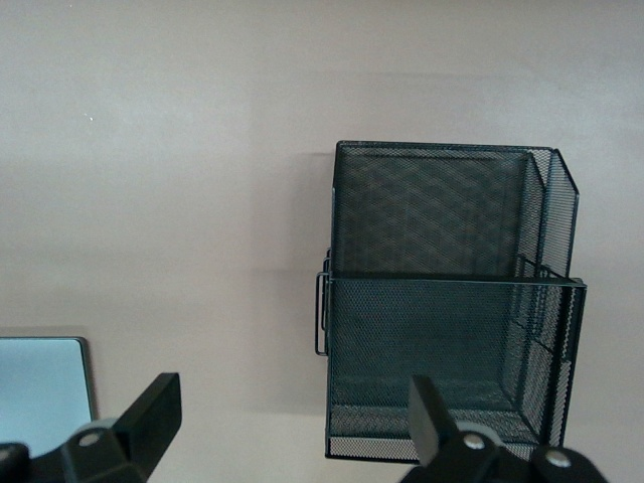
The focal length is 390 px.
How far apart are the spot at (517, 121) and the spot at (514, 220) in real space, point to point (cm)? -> 12.7 centimeters
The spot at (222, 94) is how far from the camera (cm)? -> 49.6 centimeters
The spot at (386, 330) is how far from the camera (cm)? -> 54.0 centimeters
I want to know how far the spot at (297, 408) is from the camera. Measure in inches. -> 22.5 inches
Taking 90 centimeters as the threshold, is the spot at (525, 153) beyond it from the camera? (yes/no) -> no
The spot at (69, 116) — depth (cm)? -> 50.8 centimeters
